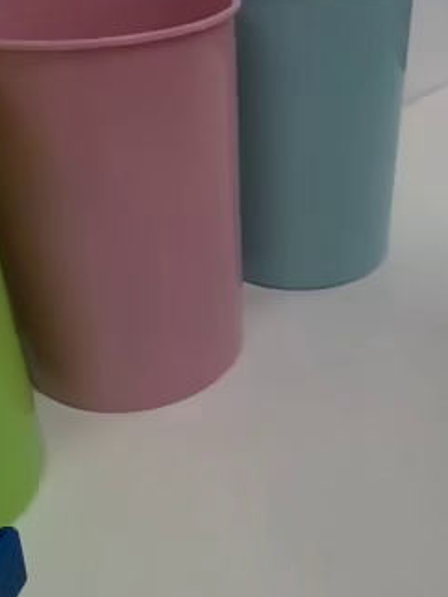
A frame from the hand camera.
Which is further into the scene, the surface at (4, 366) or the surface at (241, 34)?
surface at (241, 34)

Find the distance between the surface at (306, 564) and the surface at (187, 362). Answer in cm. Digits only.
15.2

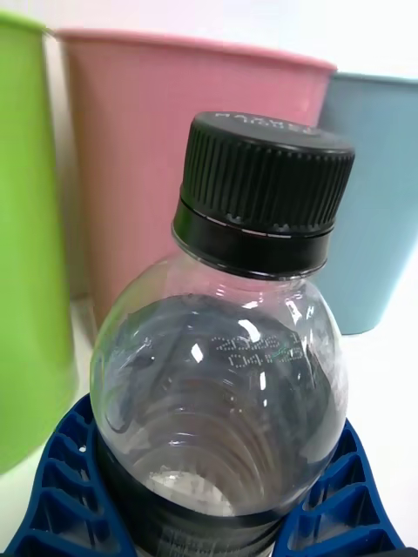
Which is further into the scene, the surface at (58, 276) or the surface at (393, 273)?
surface at (393, 273)

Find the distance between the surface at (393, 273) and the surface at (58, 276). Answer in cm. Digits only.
28.9

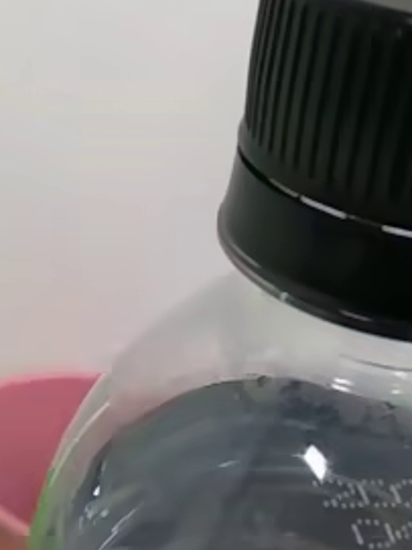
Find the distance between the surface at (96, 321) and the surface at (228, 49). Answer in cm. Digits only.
15.7

